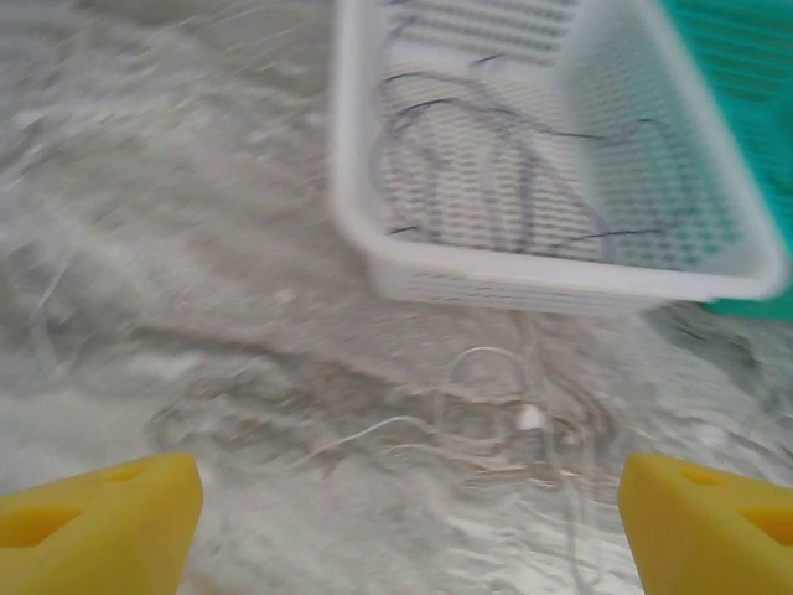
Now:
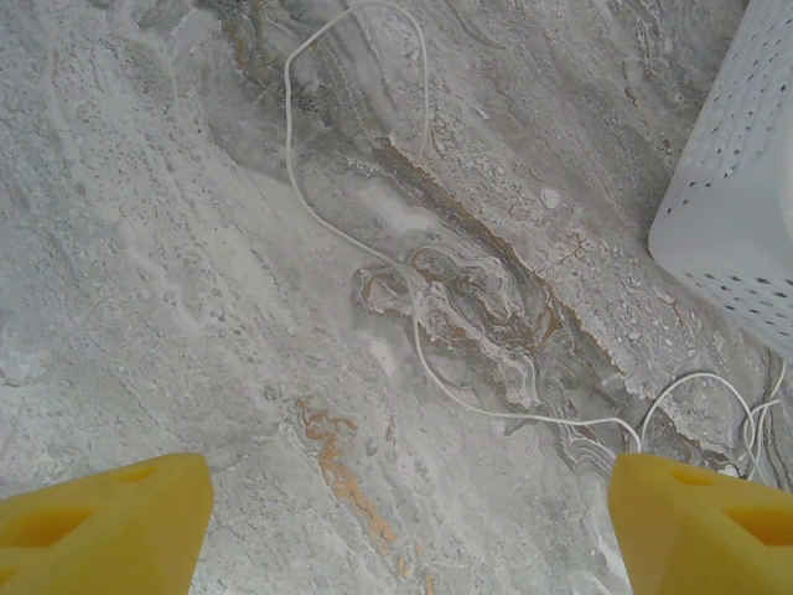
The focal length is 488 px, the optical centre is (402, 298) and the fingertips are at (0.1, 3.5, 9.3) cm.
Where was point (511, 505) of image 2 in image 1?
[357, 529]
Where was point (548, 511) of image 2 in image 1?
[391, 517]
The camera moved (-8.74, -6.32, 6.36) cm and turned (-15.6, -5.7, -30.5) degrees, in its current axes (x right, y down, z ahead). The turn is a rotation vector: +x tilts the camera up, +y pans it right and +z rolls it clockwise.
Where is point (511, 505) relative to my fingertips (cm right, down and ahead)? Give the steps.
Match in image 1: (357, 529)
Lens distortion: small
Corrected for the turn = (357, 529) rotated by (15.6, 5.7, 30.5) degrees = (337, 349)
Disparity in x = 337 - 511 = -174 px
Pixels from centre = 337 - 402 = -65 px
Depth = (focal length * move right - pixels from centre * move ahead) / disparity = (488 * (-8.74) - (-65) * 6.36) / (-174) = (-4265.12 - (-413.4)) / (-174) = -3851.72 / (-174) = 22.1 cm
Right of the camera = (x - centre x) * depth / focal length = (511 - 402) * 22.1 / 488 = 4.9 cm
Down from the camera = (y - centre y) * depth / focal length = (505 - 298) * 22.1 / 488 = 9.4 cm
Offset = (right, down, depth) - fingertips = (4.9, 9.4, 22.1) - (0.1, 3.5, 9.3) = (4.8, 5.9, 12.8) cm
Between the fingers? no
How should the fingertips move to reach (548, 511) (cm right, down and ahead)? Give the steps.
Match in image 1: (391, 517)
Lens distortion: small
Corrected for the turn = (391, 517) rotated by (15.6, 5.7, 30.5) degrees = (369, 356)
Disparity in x = 369 - 548 = -179 px
Pixels from centre = 369 - 402 = -33 px
Depth = (focal length * move right - pixels from centre * move ahead) / disparity = (488 * (-8.74) - (-33) * 6.36) / (-179) = (-4265.12 - (-209.88)) / (-179) = -4055.24 / (-179) = 22.7 cm
Right of the camera = (x - centre x) * depth / focal length = (548 - 402) * 22.7 / 488 = 6.8 cm
Down from the camera = (y - centre y) * depth / focal length = (511 - 298) * 22.7 / 488 = 9.9 cm
Offset = (right, down, depth) - fingertips = (6.8, 9.9, 22.7) - (0.1, 3.5, 9.3) = (6.7, 6.4, 13.4) cm
Between the fingers? no
